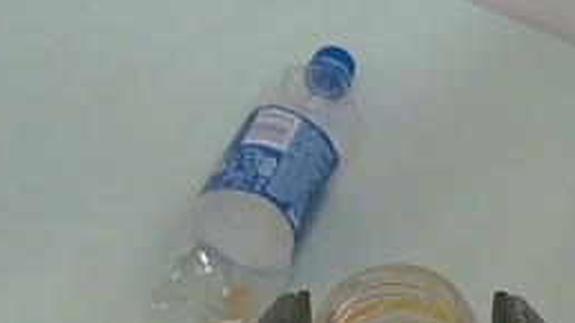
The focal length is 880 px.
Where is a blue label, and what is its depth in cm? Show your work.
Pixel: (279, 161)
Endpoints: (232, 142), (321, 189)
Size in the image = sqrt((321 - 232)**2 + (189 - 142)**2) = 101 px
Real size ~ 5.5 cm
Depth = focal length * real size / size in the image = 880 * 5.5 / 101 = 47.9 cm
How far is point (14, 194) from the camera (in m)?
0.53
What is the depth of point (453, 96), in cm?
61.1
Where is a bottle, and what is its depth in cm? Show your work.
Pixel: (239, 232)
Endpoints: (216, 165), (309, 223)
Size in the image = sqrt((309 - 216)**2 + (223 - 165)**2) = 110 px
Real size ~ 5.8 cm
Depth = focal length * real size / size in the image = 880 * 5.8 / 110 = 46.4 cm
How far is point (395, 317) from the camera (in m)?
0.14
